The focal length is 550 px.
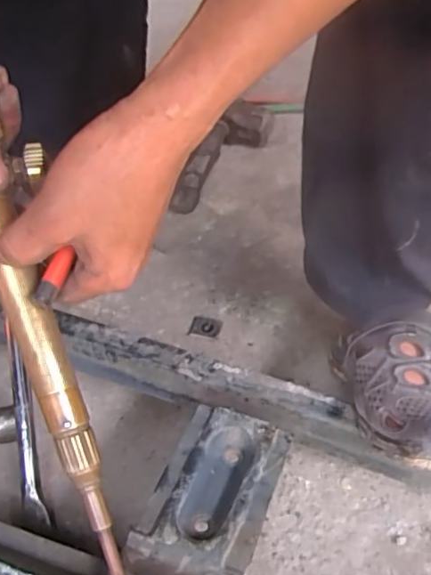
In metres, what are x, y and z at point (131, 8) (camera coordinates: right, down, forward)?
(-0.084, -0.274, 0.591)

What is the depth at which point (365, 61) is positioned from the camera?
43.1 cm

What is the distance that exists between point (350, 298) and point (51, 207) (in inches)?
13.17

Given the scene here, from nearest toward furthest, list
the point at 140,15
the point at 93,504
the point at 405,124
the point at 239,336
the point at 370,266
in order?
the point at 93,504, the point at 405,124, the point at 370,266, the point at 140,15, the point at 239,336

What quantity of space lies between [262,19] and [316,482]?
1.435ft

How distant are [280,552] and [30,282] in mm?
352

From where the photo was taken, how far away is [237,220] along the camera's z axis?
84.0 centimetres

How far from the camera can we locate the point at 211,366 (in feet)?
1.82

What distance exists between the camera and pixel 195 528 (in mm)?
428

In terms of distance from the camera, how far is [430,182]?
0.43 metres

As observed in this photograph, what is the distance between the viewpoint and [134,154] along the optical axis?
0.28m

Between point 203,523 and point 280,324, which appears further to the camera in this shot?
point 280,324

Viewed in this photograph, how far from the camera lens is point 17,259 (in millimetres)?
305

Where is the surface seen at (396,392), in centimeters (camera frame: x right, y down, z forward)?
(16.1, 9.4, 48.3)

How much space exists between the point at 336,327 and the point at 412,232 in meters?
0.24

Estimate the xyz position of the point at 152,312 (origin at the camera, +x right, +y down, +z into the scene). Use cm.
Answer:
(-8.2, 3.4, 72.4)

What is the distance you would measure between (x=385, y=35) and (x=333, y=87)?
75 millimetres

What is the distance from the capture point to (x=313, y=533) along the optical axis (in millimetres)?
513

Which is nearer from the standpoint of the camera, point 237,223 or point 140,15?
point 140,15

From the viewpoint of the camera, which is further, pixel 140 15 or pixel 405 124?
pixel 140 15

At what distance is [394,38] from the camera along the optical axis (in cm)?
39.7

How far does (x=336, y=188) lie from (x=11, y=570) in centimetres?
41.8

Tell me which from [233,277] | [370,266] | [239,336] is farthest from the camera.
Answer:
[233,277]
